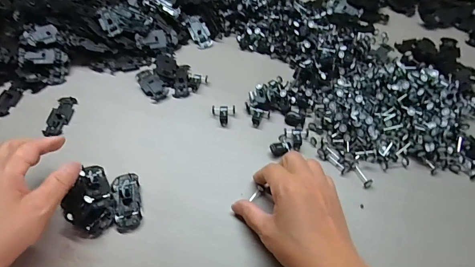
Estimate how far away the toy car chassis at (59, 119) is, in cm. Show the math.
Opposite edges: (69, 96), (49, 136)
Physical size ≈ 6.1 cm
Size in pixels = √((69 - 49)² + (136 - 96)²) = 45 px
Focal length ≈ 320 px
Distance from the camera = focal length · physical size / size in pixels = 320 · 6.1 / 45 = 43.4 cm
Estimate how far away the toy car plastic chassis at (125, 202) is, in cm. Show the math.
Opposite edges: (124, 174), (130, 231)
Physical size ≈ 6.4 cm
Size in pixels = √((130 - 124)² + (231 - 174)²) = 57 px
Distance from the camera = focal length · physical size / size in pixels = 320 · 6.4 / 57 = 35.9 cm
